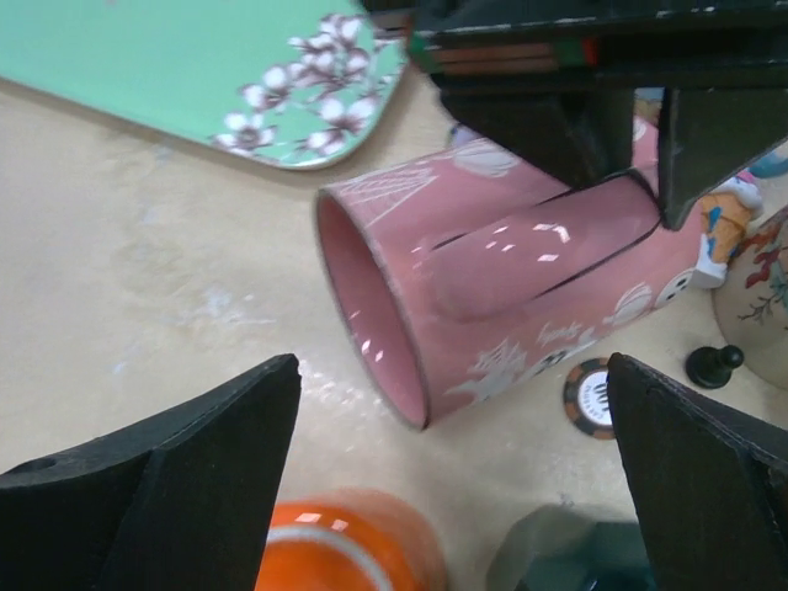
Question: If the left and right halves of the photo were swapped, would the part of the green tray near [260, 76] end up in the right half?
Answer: Yes.

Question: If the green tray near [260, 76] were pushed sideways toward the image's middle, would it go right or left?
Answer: Right.

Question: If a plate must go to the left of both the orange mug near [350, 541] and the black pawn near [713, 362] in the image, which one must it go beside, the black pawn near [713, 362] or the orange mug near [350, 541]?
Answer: The orange mug.

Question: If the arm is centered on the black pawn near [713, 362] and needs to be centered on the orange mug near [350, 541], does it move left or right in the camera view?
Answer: Left.

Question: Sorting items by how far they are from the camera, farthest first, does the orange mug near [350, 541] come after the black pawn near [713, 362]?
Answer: Yes.

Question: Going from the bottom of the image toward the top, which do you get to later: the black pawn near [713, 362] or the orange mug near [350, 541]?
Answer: The black pawn.

